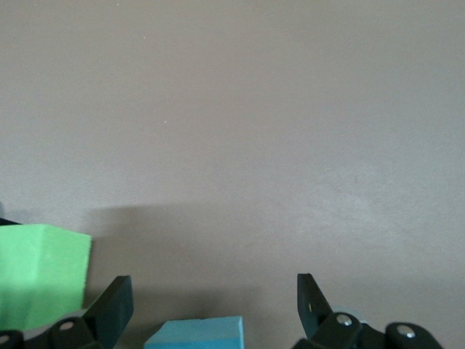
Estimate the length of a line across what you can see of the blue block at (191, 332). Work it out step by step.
Actual size ≈ 6.1 cm
Edge pixels: (155, 332), (243, 332)
Apparent size = 243 - 155 = 88 px
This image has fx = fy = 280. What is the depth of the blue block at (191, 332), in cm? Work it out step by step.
Depth = focal length · actual size / apparent size = 280 · 6.1 / 88 = 19.4 cm
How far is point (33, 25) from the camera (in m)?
0.31
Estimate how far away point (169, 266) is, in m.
0.24
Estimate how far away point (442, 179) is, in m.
0.25
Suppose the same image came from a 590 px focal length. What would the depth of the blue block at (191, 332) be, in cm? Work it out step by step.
Depth = focal length · actual size / apparent size = 590 · 6.1 / 88 = 40.9 cm
